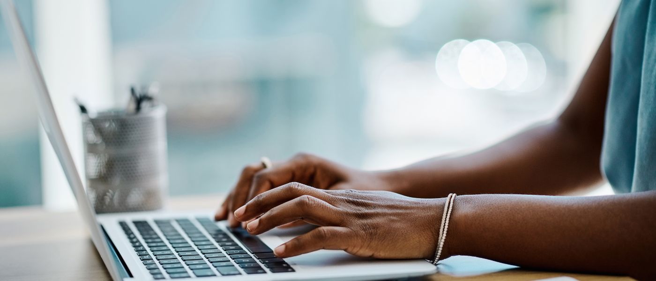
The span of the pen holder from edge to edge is 9 cm.
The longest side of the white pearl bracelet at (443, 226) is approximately 6 cm.
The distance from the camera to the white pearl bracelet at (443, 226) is 71 cm.
